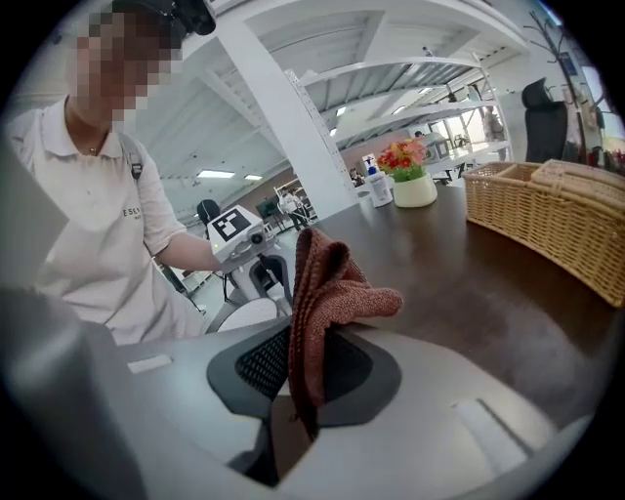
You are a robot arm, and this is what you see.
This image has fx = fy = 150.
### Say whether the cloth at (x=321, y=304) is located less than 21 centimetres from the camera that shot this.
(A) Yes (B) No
A

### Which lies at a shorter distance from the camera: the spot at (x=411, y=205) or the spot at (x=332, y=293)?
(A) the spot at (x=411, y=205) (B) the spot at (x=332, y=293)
B

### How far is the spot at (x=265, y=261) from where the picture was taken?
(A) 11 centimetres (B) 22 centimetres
B

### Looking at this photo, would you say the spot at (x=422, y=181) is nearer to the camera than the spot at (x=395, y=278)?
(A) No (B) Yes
A

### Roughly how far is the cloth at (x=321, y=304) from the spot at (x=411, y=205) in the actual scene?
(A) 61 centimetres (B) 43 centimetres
B

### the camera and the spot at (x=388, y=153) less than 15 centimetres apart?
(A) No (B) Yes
A

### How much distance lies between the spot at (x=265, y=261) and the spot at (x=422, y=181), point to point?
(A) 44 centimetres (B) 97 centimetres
A

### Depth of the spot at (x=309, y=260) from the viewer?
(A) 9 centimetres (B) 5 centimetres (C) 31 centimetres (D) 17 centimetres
A

